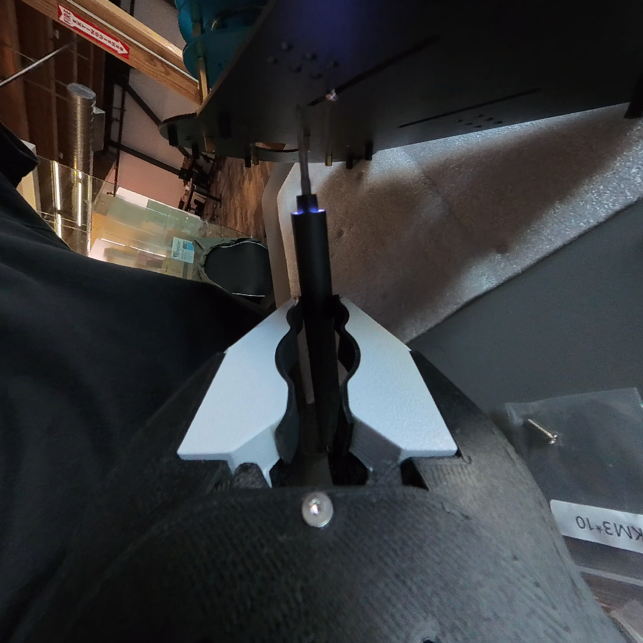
What's the distance to the point at <42, 116> from the camera position? In centimetres, please. Leave out the unit. Answer: 404.3
Quick one: depth of the point at <24, 221>? In centimetres, please. Leave out the unit. Answer: 22.5
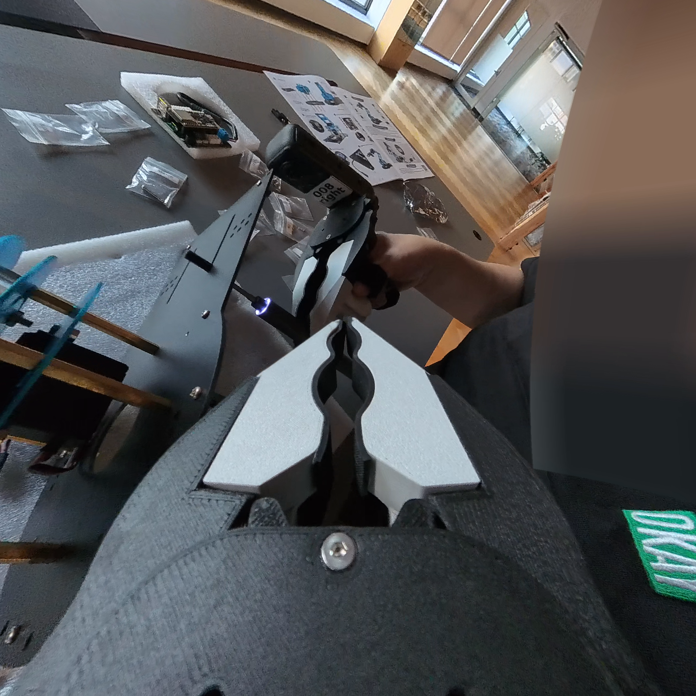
What's the distance to the point at <113, 227> from the camera position? In centimetres, please. Leave out the unit. Answer: 26.8
Quick one: depth of the point at <402, 228>? In centimetres, please. Leave out the unit. Answer: 58.8
